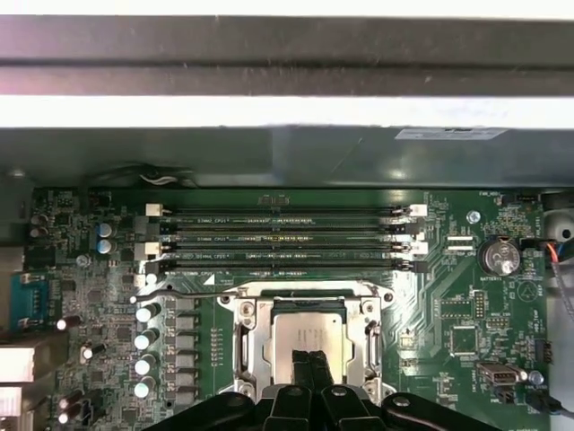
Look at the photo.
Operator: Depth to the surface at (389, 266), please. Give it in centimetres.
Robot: The camera is 20.6 cm from the surface at (389, 266).
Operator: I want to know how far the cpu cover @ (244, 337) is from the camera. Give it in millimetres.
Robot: That's 199 mm.
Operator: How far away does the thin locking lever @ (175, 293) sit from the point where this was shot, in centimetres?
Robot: Depth: 20.1 cm.
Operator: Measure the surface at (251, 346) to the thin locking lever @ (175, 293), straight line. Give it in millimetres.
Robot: Close to 52 mm.
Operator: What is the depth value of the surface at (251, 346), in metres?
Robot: Somewhere near 0.196 m.
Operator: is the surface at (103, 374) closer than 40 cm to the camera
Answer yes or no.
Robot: yes
